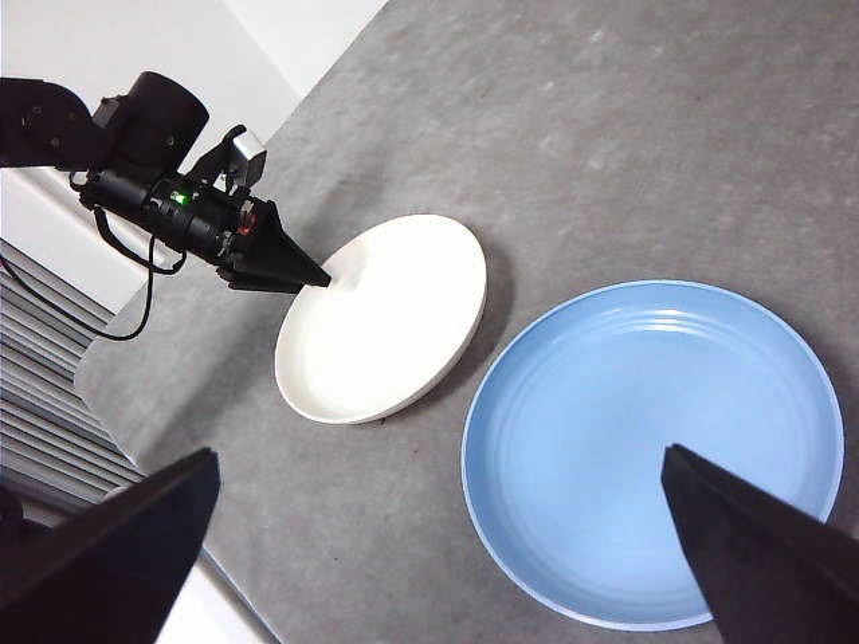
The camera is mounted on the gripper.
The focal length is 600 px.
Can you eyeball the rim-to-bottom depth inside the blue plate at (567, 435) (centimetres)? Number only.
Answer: 1.9
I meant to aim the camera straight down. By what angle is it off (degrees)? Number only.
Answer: 46
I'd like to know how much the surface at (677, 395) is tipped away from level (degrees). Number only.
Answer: 4
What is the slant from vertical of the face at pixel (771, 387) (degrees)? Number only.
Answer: 69
